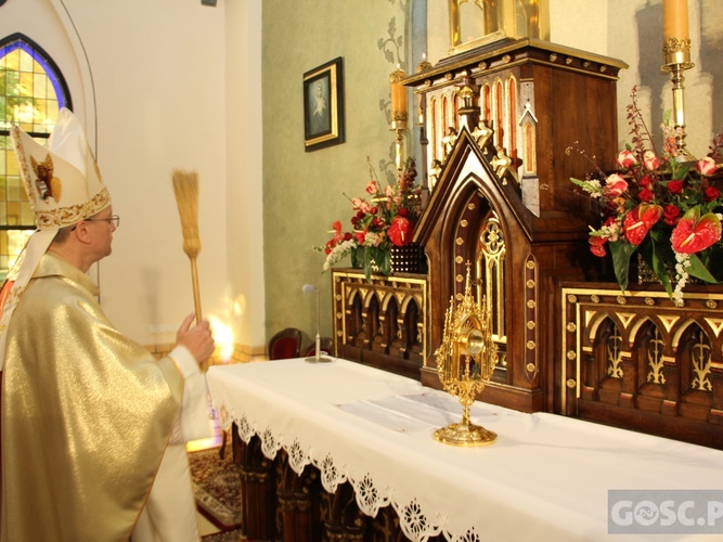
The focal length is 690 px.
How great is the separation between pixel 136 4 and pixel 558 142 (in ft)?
17.7

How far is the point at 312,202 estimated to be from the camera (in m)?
5.84

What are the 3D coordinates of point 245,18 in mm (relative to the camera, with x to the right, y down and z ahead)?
(-1135, -2466, 6698)

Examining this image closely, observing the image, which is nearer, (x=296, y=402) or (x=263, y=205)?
(x=296, y=402)

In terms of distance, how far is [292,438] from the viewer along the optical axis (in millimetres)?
2772

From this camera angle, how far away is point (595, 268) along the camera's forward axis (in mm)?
2788

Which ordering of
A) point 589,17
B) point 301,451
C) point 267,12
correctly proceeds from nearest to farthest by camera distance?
point 301,451 < point 589,17 < point 267,12

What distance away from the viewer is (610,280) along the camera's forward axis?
8.96ft

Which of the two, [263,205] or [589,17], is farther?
[263,205]

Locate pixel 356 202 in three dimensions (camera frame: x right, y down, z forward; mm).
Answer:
(-31, -385, 3846)

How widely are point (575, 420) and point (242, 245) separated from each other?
16.0 feet

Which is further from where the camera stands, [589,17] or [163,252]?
[163,252]

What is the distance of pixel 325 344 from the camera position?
4906 mm

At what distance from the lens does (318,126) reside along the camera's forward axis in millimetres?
5677

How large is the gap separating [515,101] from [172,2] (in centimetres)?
527

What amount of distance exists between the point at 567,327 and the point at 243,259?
470cm

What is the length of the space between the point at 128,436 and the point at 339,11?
4.15 m

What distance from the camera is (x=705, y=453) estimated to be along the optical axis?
204cm

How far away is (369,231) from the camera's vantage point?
3723mm

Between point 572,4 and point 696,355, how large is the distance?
199cm

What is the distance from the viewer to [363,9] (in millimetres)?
5135

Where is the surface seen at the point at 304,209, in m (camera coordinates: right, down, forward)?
(-0.50, -0.53, 5.97)

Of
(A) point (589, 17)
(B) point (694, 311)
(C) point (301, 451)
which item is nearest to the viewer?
(B) point (694, 311)
